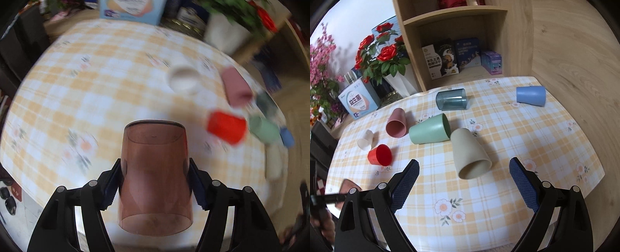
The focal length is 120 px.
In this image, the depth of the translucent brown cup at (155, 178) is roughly eight centimetres.
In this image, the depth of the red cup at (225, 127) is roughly eighteen centimetres.
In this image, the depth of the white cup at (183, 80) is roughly twenty-two centimetres.
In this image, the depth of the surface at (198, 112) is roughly twenty-three centimetres.
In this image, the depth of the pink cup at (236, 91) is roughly twenty-two centimetres.
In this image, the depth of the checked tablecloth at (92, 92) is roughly twenty centimetres.
